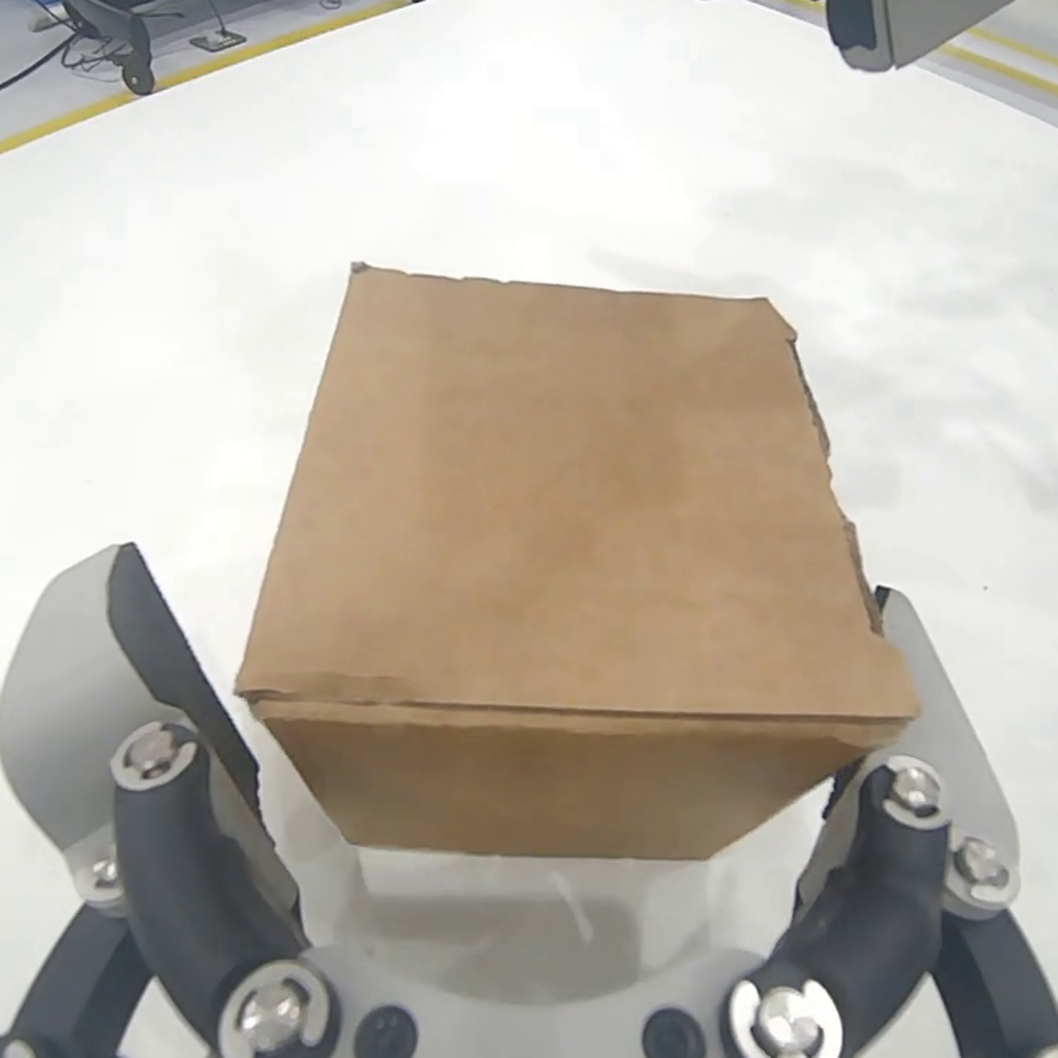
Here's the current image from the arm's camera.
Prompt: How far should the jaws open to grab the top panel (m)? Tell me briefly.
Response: The top panel is roughly 0.079 meters across.

